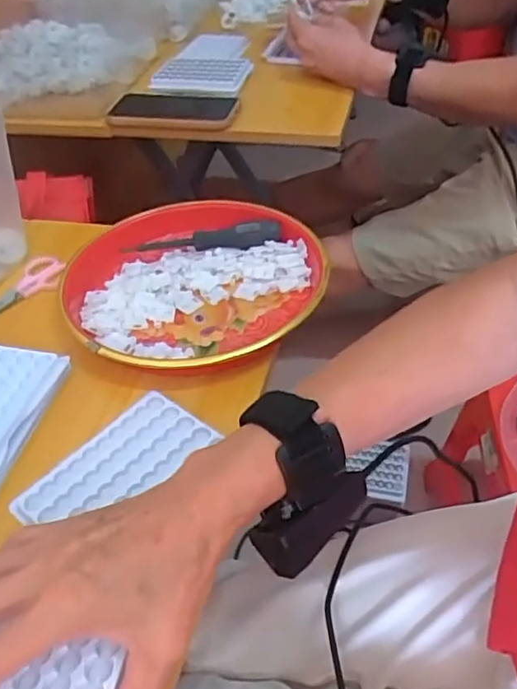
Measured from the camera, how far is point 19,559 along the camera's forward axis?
283 millimetres

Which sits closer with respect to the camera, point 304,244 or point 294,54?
point 304,244

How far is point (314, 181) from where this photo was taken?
1198mm

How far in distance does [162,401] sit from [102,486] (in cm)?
7.7

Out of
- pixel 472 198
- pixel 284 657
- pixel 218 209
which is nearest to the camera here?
pixel 284 657

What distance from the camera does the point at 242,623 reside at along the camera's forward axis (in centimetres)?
49.9

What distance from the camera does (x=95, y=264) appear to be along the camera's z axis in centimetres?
53.2

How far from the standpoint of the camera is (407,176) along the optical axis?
120.8 centimetres

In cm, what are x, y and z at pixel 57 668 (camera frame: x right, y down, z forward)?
(-9.5, 15.3, 26.9)

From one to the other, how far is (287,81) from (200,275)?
17.64 inches

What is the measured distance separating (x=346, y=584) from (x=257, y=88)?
64.6 cm

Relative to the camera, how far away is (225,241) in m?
0.546

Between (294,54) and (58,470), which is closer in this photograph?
(58,470)

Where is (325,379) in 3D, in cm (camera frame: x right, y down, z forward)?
(3.6, 1.9, 31.5)

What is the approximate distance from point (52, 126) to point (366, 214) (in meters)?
0.700

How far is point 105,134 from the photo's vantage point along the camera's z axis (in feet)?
2.545

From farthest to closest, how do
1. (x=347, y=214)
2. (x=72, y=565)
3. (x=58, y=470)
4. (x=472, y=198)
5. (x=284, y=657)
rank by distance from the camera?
(x=347, y=214)
(x=472, y=198)
(x=284, y=657)
(x=58, y=470)
(x=72, y=565)

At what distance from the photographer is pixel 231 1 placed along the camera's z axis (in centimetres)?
102.9

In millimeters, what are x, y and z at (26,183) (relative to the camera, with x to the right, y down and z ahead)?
(-323, -223, 835)

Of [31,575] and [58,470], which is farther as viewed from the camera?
[58,470]

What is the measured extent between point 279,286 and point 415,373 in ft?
0.728

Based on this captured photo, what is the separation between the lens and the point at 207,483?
0.281m

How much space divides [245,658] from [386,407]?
322 mm
